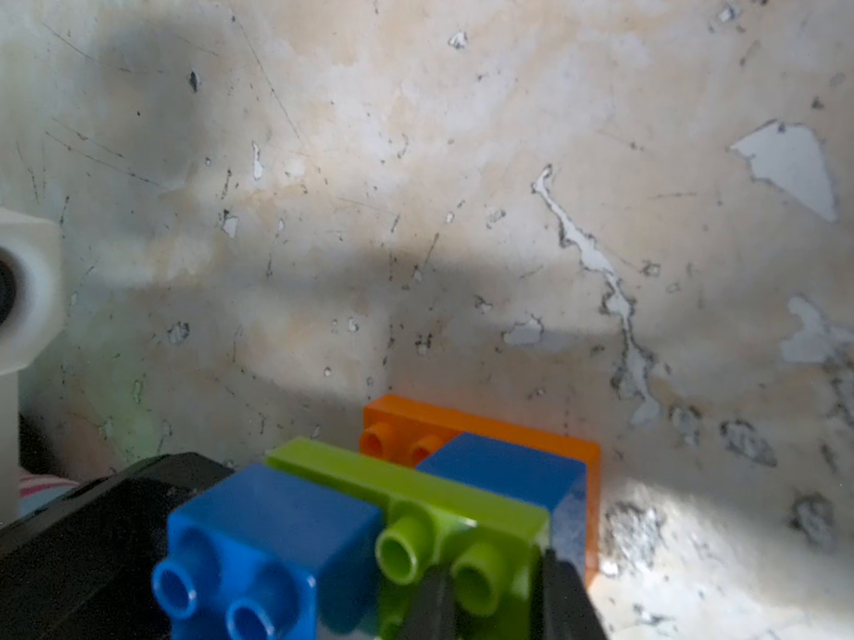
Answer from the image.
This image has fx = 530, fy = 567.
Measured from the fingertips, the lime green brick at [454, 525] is 18mm away.
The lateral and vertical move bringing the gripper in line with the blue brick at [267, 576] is 36mm left and 12mm up.
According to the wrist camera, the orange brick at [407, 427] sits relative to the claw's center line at 7mm up.
